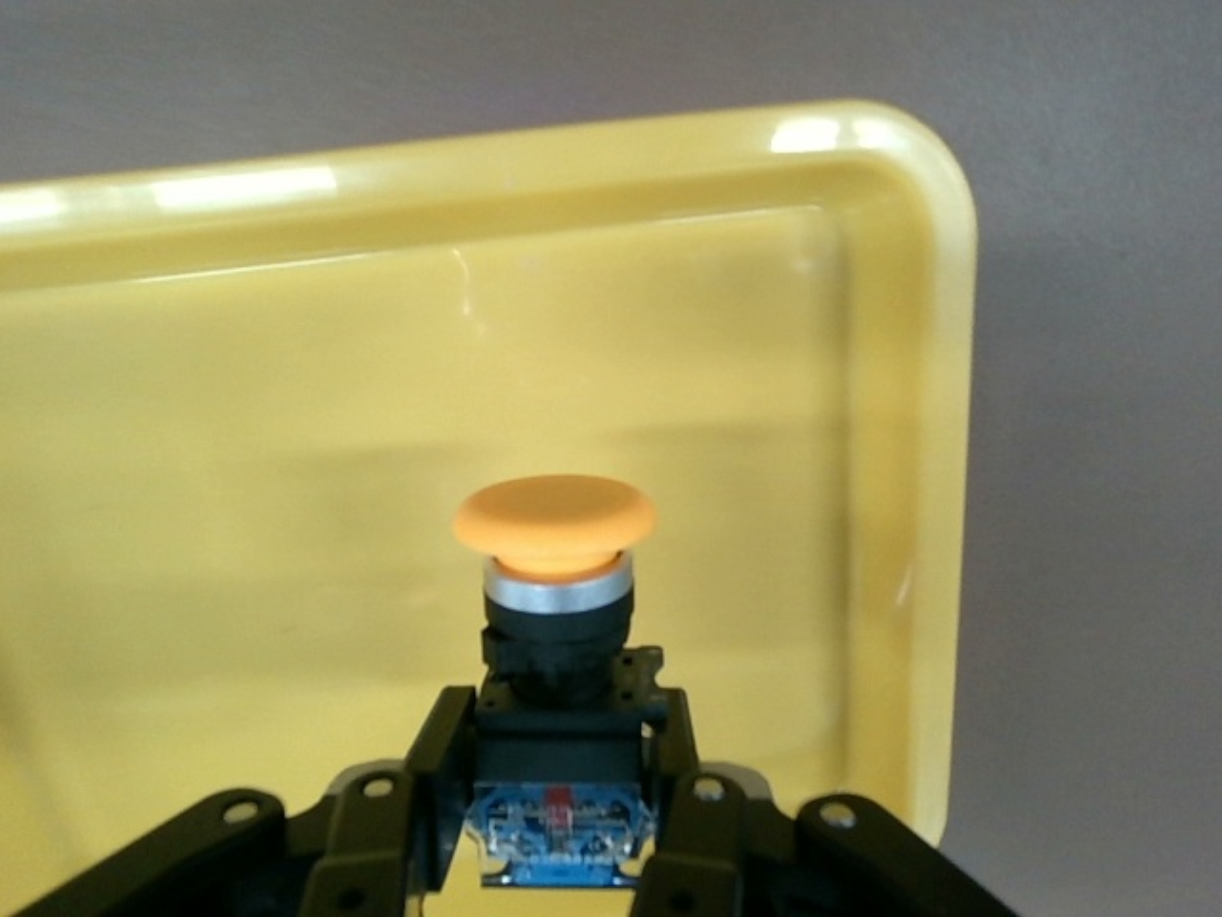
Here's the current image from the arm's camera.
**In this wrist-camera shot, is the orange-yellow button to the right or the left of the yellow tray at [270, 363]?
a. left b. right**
b.

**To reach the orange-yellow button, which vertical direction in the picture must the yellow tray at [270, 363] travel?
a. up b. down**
b.

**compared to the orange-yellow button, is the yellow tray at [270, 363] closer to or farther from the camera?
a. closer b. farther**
b.

